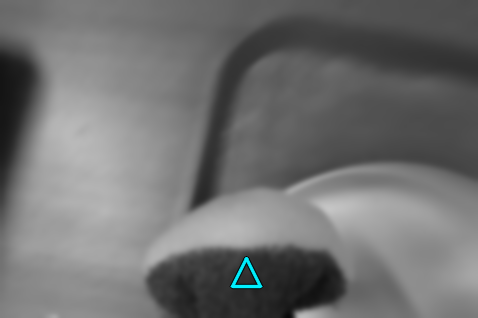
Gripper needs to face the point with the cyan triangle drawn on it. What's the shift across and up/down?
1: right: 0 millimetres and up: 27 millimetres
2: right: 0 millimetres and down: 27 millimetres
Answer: 1
